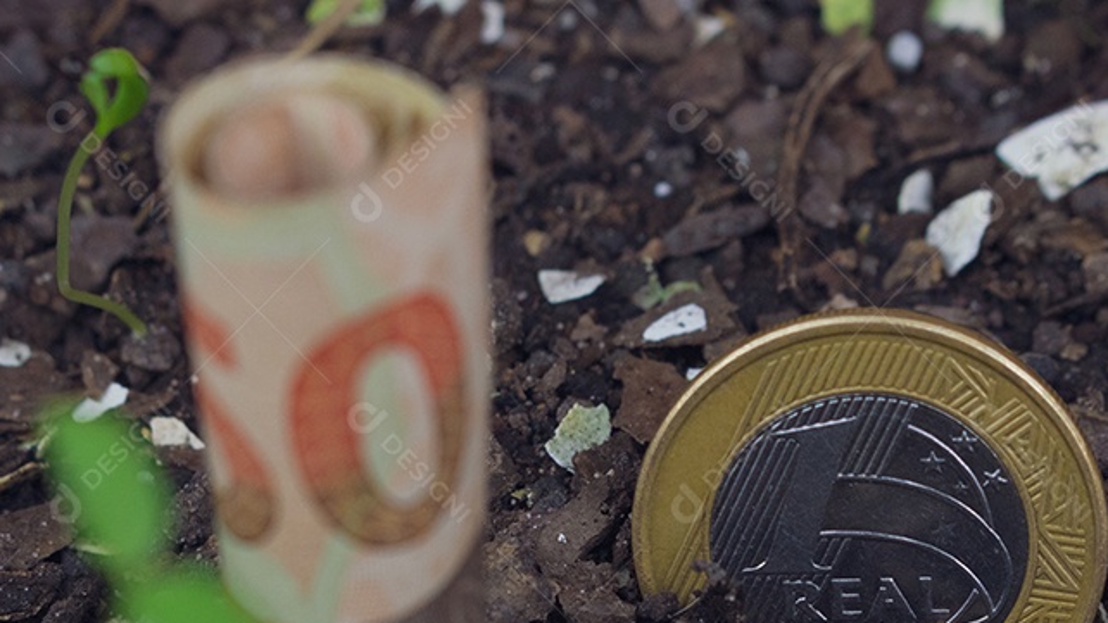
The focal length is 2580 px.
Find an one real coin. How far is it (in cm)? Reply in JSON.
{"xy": [879, 494], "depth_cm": 15.7}
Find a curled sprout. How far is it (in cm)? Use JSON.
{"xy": [109, 114], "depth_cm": 17.5}
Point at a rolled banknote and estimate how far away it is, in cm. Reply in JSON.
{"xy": [349, 451], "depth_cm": 12.3}
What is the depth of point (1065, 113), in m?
0.200
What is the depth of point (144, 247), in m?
0.195
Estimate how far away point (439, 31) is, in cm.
21.1
